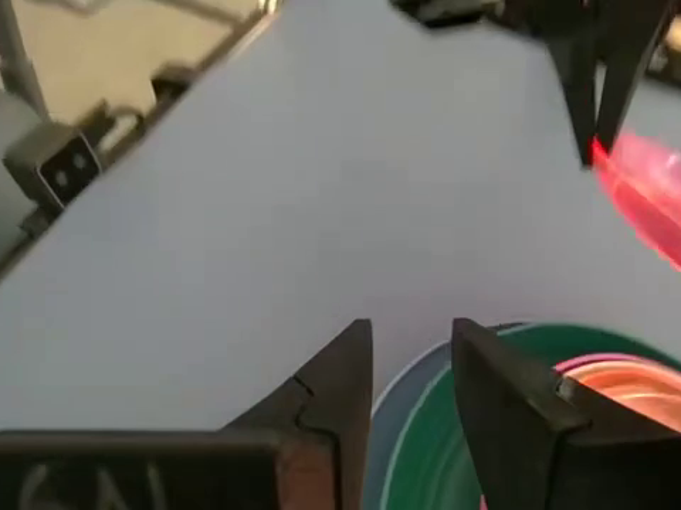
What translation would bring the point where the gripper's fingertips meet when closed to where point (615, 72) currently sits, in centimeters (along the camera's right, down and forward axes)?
(9.3, -9.2, 6.9)

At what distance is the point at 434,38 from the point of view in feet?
1.699

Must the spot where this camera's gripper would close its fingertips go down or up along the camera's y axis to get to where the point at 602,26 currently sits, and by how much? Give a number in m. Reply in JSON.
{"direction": "up", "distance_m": 0.109}

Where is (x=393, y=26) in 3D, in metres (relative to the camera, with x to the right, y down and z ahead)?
(0.061, -0.262, 0.525)

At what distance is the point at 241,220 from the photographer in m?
0.346

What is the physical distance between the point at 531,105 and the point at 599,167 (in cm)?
31.6

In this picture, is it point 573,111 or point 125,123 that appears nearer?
point 573,111

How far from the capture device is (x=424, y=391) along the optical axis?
0.249m

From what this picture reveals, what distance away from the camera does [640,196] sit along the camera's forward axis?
169 mm

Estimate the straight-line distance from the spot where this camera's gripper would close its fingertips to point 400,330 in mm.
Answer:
201

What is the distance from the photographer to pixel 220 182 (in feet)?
1.199

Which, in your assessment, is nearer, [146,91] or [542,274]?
[542,274]

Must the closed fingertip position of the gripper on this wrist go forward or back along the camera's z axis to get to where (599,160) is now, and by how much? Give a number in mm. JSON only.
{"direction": "forward", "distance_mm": 75}

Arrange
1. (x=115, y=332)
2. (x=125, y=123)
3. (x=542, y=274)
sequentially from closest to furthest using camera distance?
(x=115, y=332) → (x=542, y=274) → (x=125, y=123)

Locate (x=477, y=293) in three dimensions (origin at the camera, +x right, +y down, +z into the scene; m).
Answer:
(0.099, 0.028, 0.327)

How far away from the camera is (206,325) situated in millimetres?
297

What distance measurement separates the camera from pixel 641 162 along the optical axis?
0.178 m

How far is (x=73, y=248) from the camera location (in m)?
0.320

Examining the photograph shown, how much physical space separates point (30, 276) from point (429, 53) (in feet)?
1.394

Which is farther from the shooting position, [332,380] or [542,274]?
[542,274]

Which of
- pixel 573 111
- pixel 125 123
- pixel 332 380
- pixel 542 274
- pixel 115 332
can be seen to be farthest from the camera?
pixel 125 123

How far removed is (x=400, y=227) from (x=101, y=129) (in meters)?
0.232

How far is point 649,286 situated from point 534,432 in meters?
0.354

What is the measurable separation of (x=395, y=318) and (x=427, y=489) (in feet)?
0.370

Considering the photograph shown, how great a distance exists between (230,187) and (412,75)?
9.17 inches

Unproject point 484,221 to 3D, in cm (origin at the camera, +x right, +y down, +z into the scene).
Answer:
(11.6, -2.7, 36.6)

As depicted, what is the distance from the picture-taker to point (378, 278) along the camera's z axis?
327 millimetres
